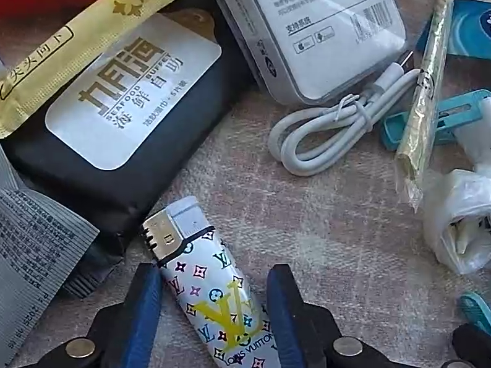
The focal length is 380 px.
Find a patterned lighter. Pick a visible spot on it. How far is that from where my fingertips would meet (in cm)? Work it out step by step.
Where the fingertips would meet: pixel (215, 274), depth ≈ 13.1 cm
Patterned lighter: pixel (209, 287), depth ≈ 11.4 cm
Forward = object depth − fingertip depth = 11.4 − 13.1 = -1.7 cm
Right of the fingertips ≈ -0.2 cm
Down from the fingertips ≈ 0.0 cm
Straight-line distance = √(forward² + right² + down²) = √((-1.7)² + (-0.2)² + 0.0²) = 1.7 cm
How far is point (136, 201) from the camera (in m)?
0.12
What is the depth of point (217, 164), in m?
0.14
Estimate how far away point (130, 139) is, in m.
0.13
